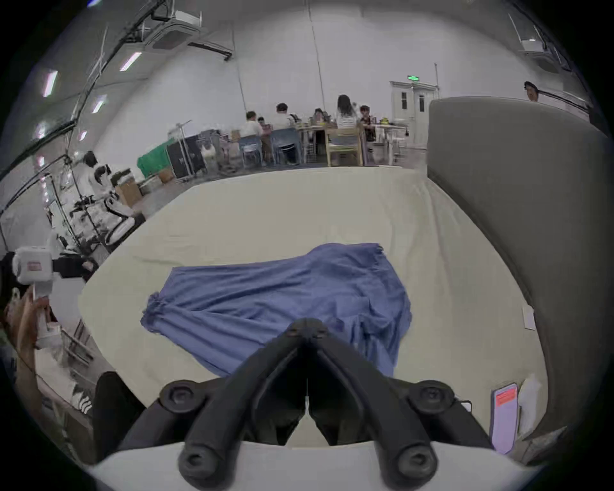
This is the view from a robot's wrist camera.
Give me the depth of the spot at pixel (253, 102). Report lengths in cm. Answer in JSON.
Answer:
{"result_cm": 472.5}
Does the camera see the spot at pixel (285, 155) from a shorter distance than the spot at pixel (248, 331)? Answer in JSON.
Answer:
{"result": false}
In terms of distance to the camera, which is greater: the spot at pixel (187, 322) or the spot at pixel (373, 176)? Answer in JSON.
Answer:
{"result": "spot at pixel (373, 176)"}
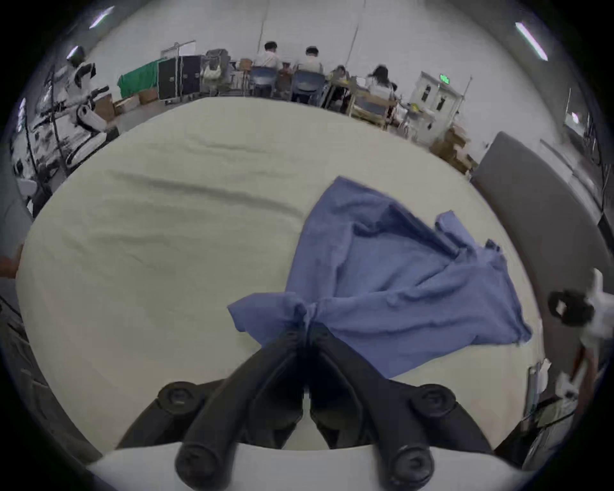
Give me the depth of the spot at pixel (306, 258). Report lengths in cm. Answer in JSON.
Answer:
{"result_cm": 23.4}
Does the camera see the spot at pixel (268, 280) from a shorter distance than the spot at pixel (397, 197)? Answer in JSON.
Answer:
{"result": true}
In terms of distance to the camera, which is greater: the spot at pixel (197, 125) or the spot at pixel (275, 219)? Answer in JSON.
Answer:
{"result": "spot at pixel (197, 125)"}
